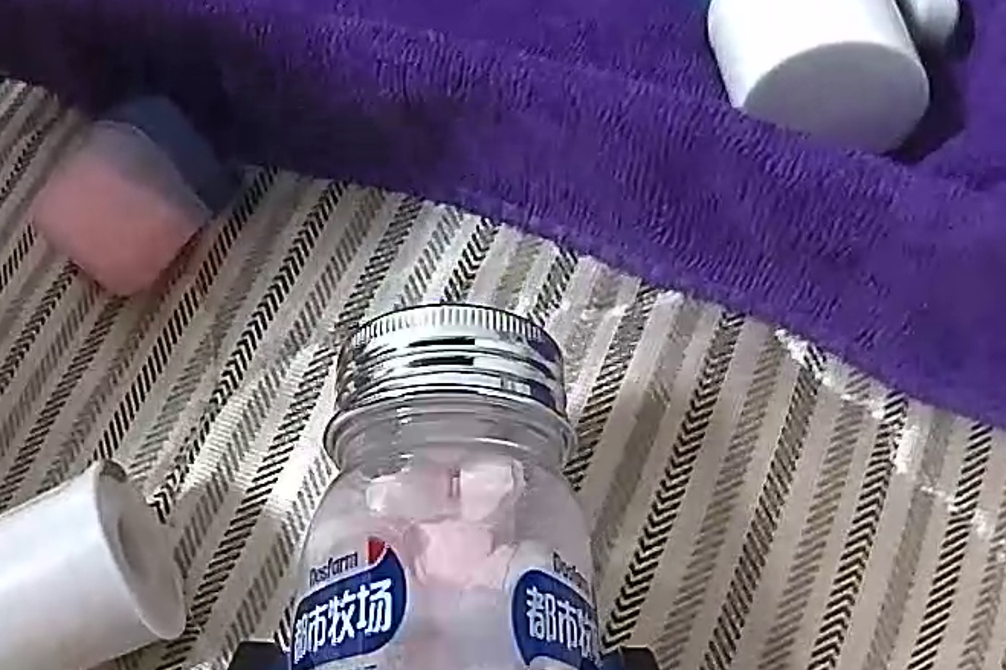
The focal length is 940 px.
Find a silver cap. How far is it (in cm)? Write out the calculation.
Location: (429, 348)
Opposite edges: (338, 376), (564, 369)
Apparent size = √((564 − 338)² + (376 − 369)²) = 226 px
True size ≈ 2.9 cm
Depth = focal length × true size / apparent size = 940 × 2.9 / 226 = 12.1 cm
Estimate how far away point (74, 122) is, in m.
0.197
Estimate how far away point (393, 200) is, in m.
0.174
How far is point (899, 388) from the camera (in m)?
0.145
